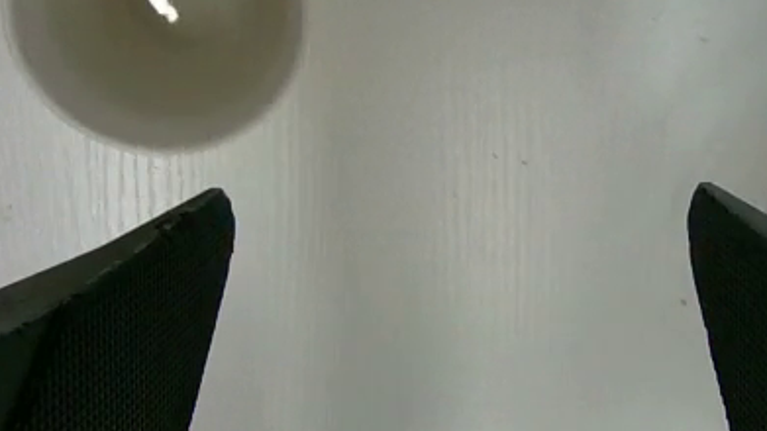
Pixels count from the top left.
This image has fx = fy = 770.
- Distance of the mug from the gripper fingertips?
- 20.8 cm.
